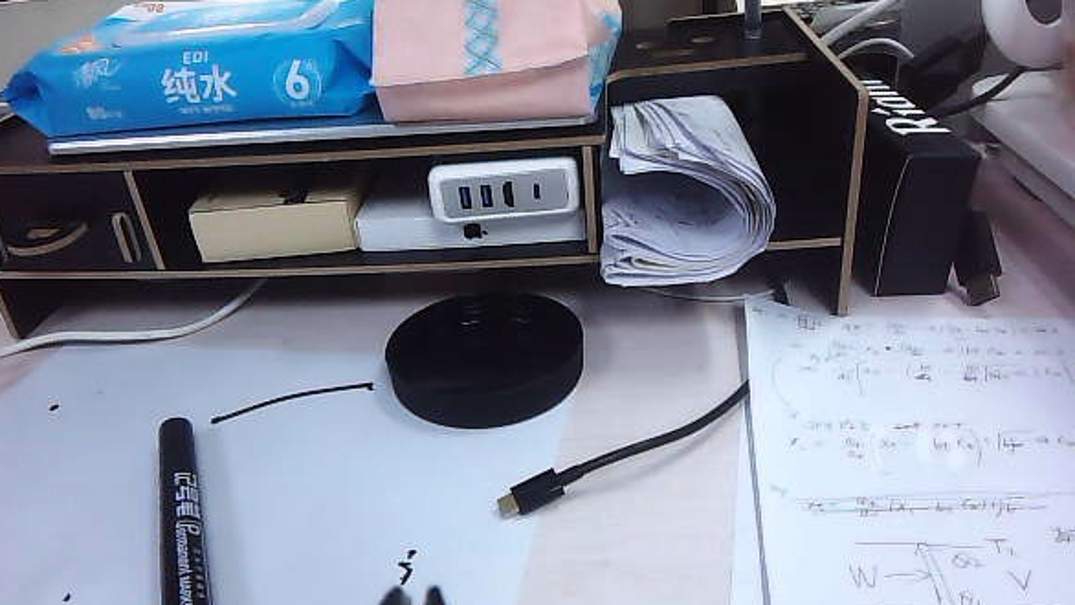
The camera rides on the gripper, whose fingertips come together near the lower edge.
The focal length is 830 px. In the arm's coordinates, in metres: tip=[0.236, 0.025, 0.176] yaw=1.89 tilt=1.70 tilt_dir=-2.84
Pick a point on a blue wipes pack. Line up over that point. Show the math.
Blue wipes pack: at (160, 65)
Spot straight below the gripper: below the image
Gap right in the image: about -0.169 m
Gap up in the image: about 0.357 m
Image right, in the arm's axes = (cos(yaw), sin(yaw)) = (cos(1.89), sin(1.89)) = (-0.314, 0.949)
Image up, in the arm's axes = (-sin(yaw), cos(yaw)) = (-0.949, -0.314)
Move = gap right * image right + gap up * image up = -0.169 * (-0.314, 0.949) + 0.357 * (-0.949, -0.314) = (-0.286, -0.272) m
Goal = tip + move = (0.236, 0.025) + (-0.286, -0.272) = (-0.050, -0.247) m
Distance to move = sqrt((-0.286)^2 + (-0.272)^2) = 0.395 m
Lined up already (within 0.02 m)? 0.395 >= 0.02, so no
